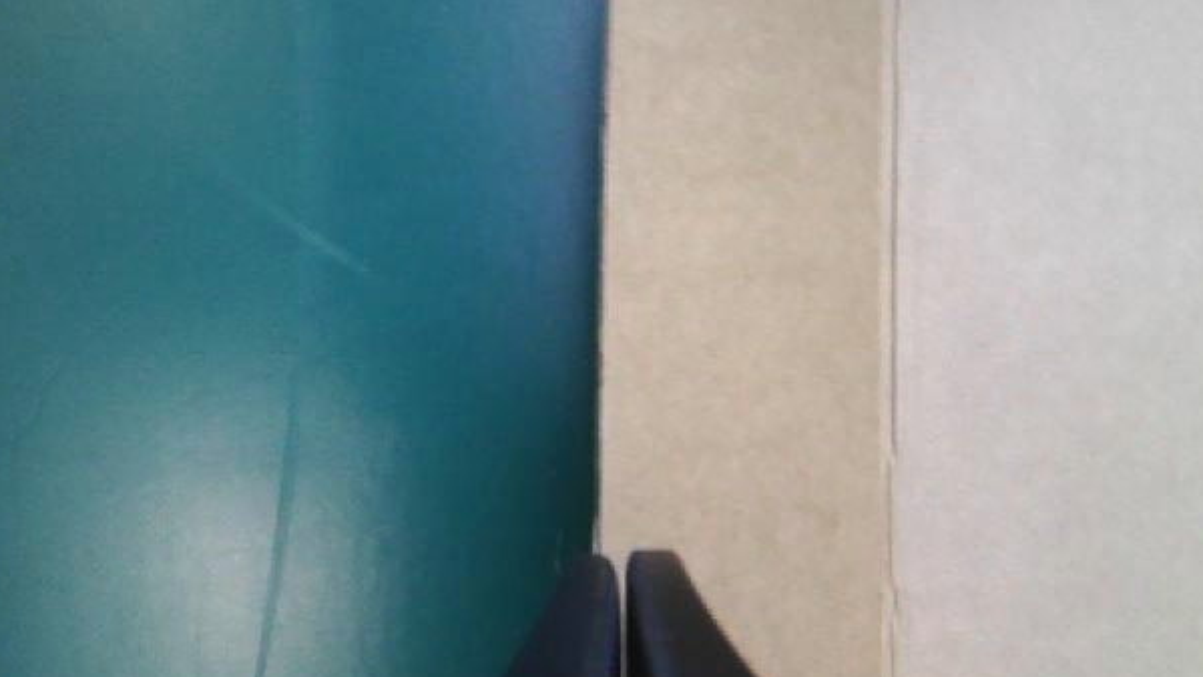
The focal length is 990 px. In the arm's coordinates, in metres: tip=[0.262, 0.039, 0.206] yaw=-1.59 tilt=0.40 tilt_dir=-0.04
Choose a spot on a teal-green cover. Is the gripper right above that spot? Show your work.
Teal-green cover: at (288, 173)
Going straight down, the gripper lands at: (614, 507)
Gap right in the image: about -0.082 m
Gap up in the image: about 0.088 m
Image right, in the arm's axes = (cos(yaw), sin(yaw)) = (cos(-1.59), sin(-1.59)) = (-0.019, -1.000)
Image up, in the arm's axes = (-sin(yaw), cos(yaw)) = (1.000, -0.019)
Move = gap right * image right + gap up * image up = -0.082 * (-0.019, -1.000) + 0.088 * (1.000, -0.019) = (0.090, 0.080) m
Goal = tip + move = (0.262, 0.039) + (0.090, 0.080) = (0.352, 0.119) m
Length of the move = sqrt(0.090^2 + 0.080^2) = 0.120 m
Lined up (within 0.02 m)? 0.120 >= 0.02, so no
